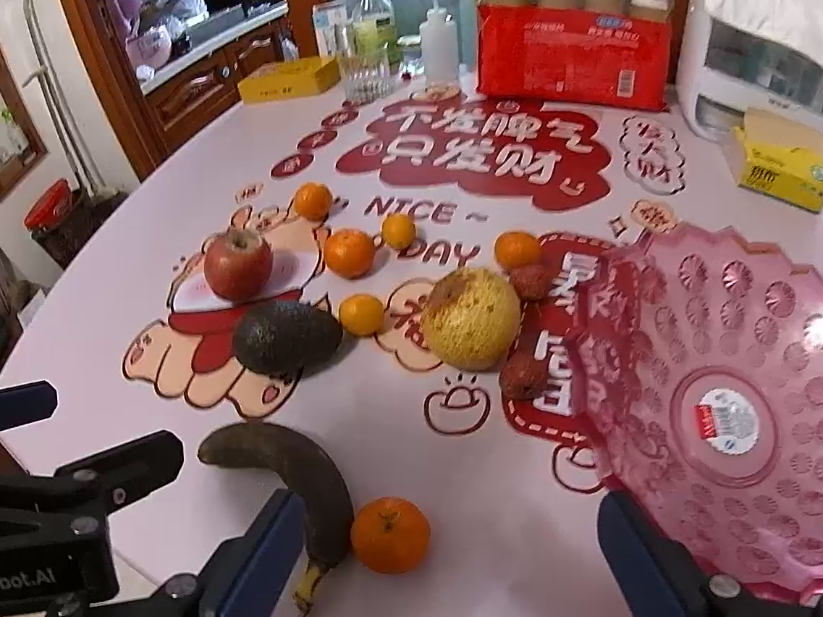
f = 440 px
What's the distance between the dark avocado at (286, 337) and the yellow pear-like fruit at (470, 320) in cm? 12.7 cm
Need the closer of the red package at (570, 54) and the blackened banana at (299, 478) to the camera. the blackened banana
What depth would a depth sensor at the camera report for the red apple at (237, 264) in cm? 32.9 cm
